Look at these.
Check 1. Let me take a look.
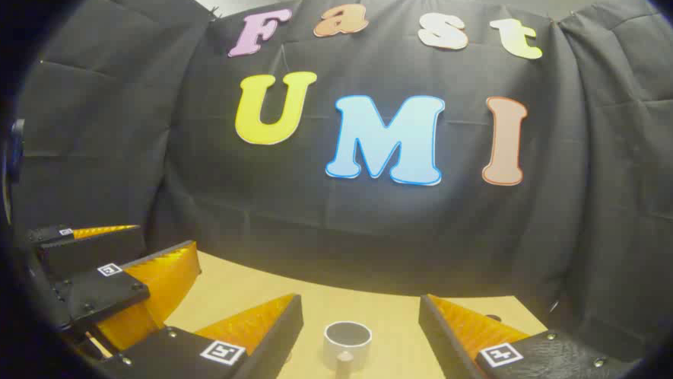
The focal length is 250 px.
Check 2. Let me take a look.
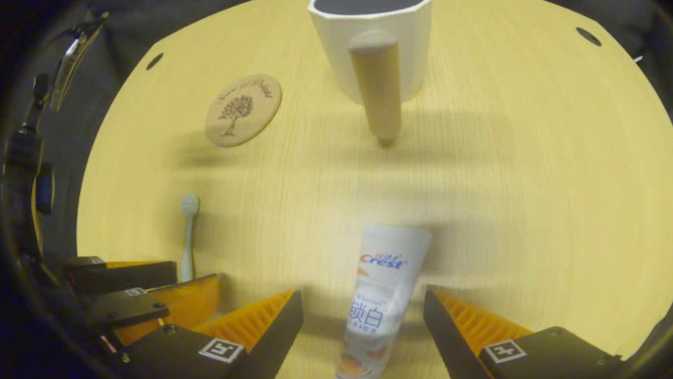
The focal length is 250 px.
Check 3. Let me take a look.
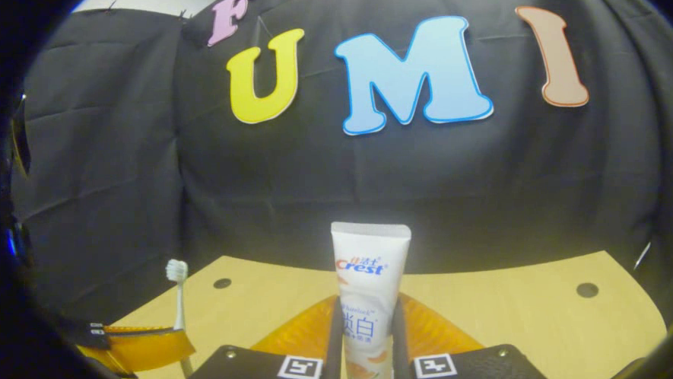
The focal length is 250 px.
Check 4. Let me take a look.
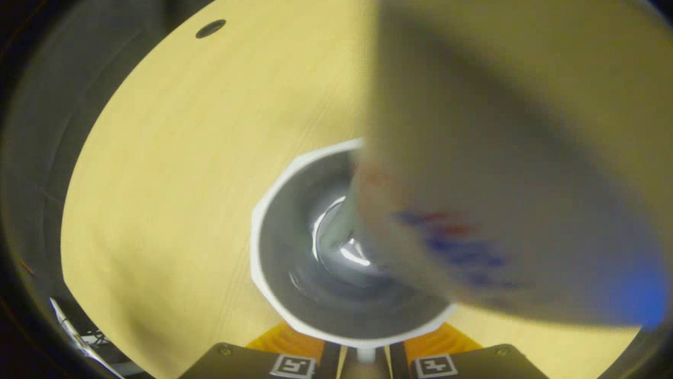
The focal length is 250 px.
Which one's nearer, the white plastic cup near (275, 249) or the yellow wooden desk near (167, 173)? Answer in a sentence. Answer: The closer one is the white plastic cup.
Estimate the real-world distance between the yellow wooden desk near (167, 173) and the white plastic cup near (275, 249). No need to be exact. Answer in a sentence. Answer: It's about 20 cm.
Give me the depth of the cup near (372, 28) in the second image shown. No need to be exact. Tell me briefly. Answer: Maybe 11 cm.
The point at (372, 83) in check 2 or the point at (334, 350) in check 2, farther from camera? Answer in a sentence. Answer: The point at (334, 350) in check 2 is the more distant one.
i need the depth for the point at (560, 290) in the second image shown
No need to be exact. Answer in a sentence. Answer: I'd estimate 12 cm.
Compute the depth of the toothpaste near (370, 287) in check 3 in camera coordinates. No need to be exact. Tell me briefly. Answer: About 11 cm from the camera.
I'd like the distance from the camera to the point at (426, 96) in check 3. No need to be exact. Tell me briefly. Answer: Roughly 48 cm.
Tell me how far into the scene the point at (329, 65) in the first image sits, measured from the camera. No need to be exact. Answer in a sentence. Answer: I'd say 80 cm.
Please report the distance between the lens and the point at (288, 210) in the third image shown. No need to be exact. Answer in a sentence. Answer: That's 69 cm.
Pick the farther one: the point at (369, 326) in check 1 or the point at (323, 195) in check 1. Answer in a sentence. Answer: The point at (323, 195) in check 1 sits farther back.
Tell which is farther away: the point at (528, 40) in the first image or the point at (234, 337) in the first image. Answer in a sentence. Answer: That's the point at (528, 40) in the first image.
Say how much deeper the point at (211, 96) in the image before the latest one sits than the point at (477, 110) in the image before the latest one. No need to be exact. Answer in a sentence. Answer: That's about 33 cm.
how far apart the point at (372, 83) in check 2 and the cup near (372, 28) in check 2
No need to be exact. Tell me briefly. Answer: Just about 4 cm.
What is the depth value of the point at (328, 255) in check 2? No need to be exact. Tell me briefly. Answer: 17 cm from the camera.
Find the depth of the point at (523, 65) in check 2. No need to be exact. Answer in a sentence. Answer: I'd estimate 17 cm.
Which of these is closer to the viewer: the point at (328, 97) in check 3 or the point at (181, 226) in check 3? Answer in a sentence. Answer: The point at (328, 97) in check 3 sits closer.
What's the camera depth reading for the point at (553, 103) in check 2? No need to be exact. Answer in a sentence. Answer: It's about 15 cm away.
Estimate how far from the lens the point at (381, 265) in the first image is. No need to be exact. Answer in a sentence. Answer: The depth is 71 cm.
